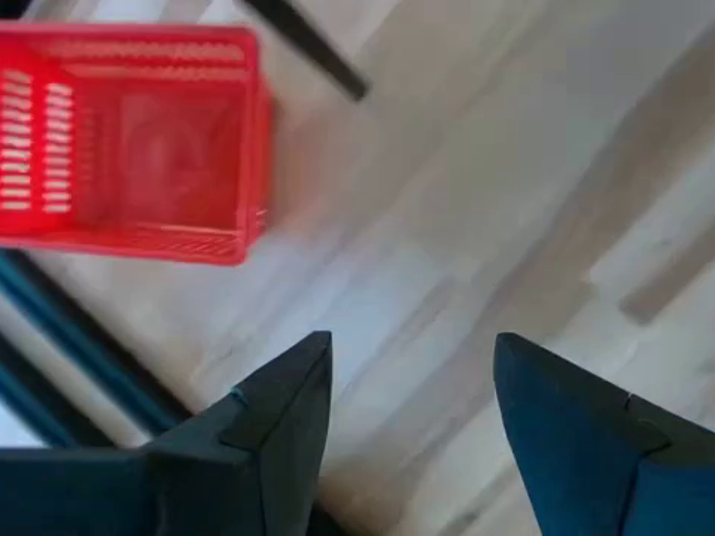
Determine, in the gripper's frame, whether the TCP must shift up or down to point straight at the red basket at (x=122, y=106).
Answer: up
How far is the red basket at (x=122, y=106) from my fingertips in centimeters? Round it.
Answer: 28 centimeters
